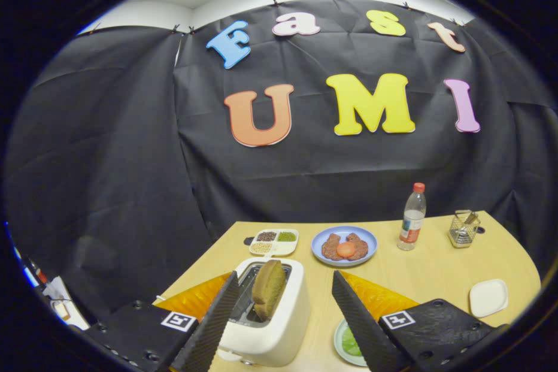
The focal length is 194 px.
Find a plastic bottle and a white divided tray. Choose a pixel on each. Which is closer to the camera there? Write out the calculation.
Plastic bottle: at (412, 217), depth ~ 45.9 cm
White divided tray: at (273, 242), depth ~ 64.6 cm
Depths: 45.9 < 64.6
Closer to the camera: plastic bottle
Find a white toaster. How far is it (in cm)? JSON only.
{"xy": [272, 330], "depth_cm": 17.6}
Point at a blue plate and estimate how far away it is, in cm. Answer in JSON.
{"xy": [344, 245], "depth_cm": 55.8}
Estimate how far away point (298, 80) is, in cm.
72.0
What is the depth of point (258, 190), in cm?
91.1
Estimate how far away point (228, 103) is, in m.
0.804
